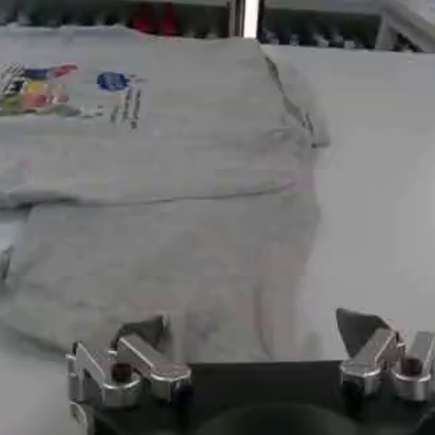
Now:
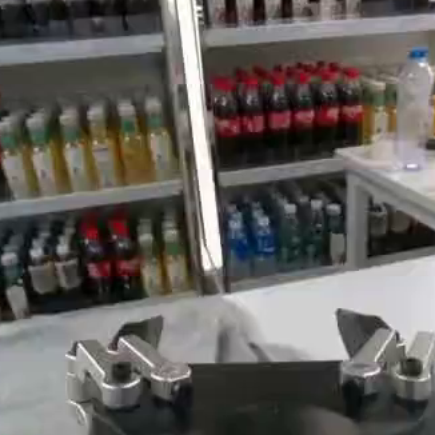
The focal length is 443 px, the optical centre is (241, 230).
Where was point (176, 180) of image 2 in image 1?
out of view
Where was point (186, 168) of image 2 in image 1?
out of view
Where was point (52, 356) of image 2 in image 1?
[129, 47]
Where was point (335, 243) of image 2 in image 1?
hidden
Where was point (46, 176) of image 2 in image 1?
out of view
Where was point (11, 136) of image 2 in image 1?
out of view
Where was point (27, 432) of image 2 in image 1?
[116, 70]
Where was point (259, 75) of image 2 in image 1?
out of view
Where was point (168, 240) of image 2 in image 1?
hidden
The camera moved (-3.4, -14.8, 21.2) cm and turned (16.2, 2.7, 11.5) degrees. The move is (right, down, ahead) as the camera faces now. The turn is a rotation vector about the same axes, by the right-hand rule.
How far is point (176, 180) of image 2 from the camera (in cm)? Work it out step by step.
Match in image 1: out of view, so can't triangulate
Depth by eye ≈ 117.0 cm
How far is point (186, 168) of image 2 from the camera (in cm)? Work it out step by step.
Match in image 1: out of view, so can't triangulate
Depth by eye ≈ 111.5 cm
